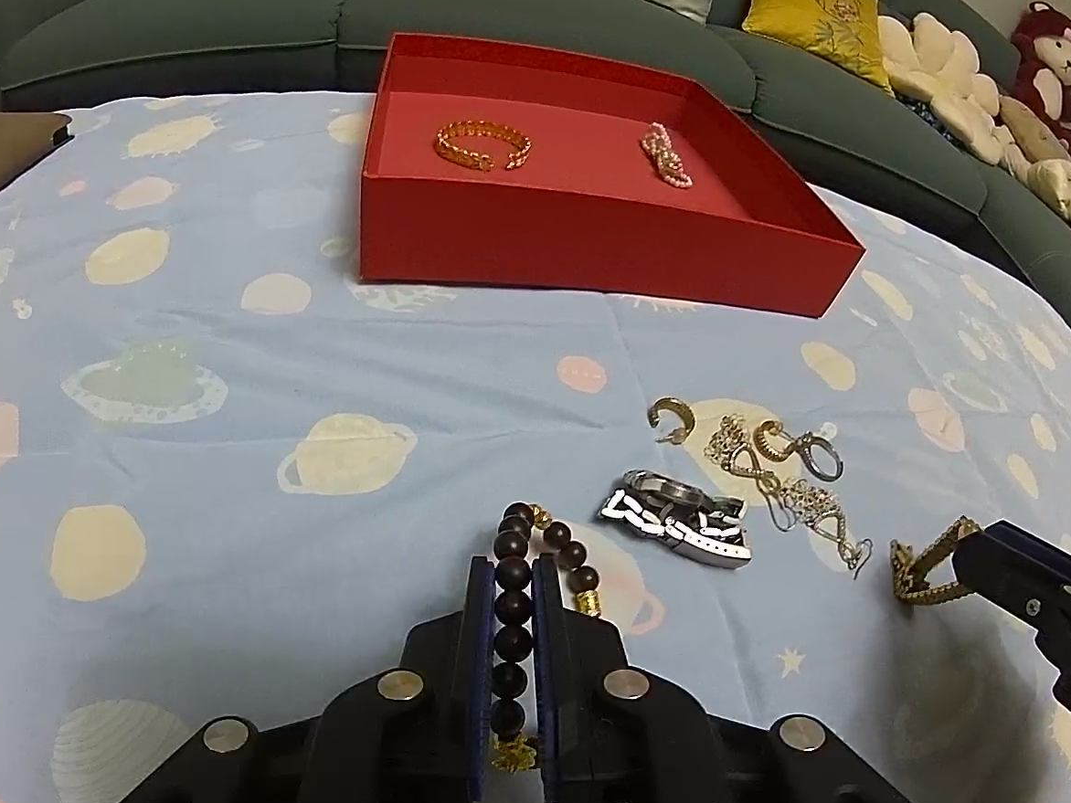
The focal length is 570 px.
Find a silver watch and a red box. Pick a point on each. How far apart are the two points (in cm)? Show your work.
Silver watch: pixel (684, 522), depth ≈ 17.1 cm
Red box: pixel (588, 252), depth ≈ 22.2 cm
Gap in the image plane ≈ 10.5 cm
Depth gap = 22.2 - 17.1 = 5.1 cm
Straight-line distance = √(gap in the image plane² + depth gap²) = √(10.5² + 5.1²) = 11.7 cm
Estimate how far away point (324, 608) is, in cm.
14.2
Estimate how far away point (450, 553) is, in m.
0.159
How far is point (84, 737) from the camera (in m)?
0.101
